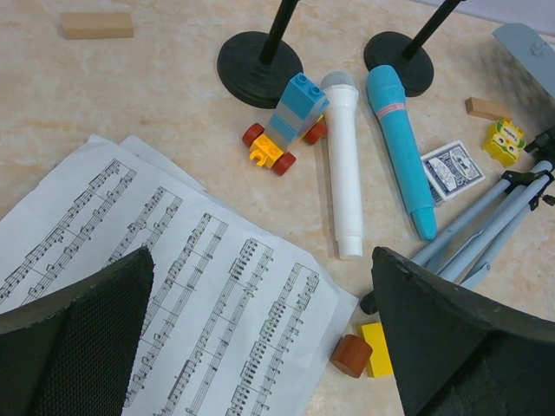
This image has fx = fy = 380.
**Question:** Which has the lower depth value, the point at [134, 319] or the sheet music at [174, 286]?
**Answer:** point at [134, 319]

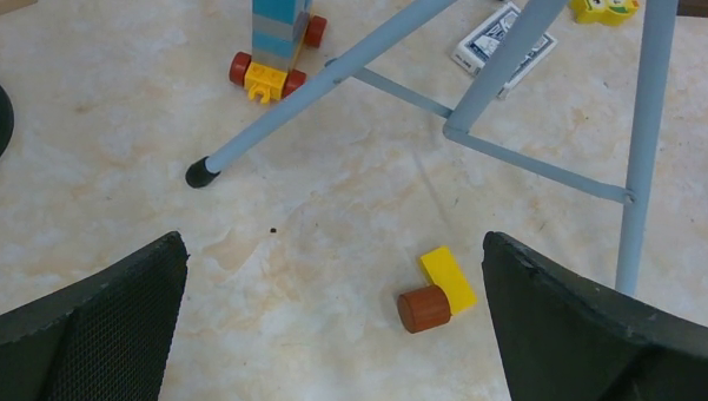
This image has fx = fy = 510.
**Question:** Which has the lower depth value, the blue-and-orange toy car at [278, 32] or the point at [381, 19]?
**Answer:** blue-and-orange toy car at [278, 32]

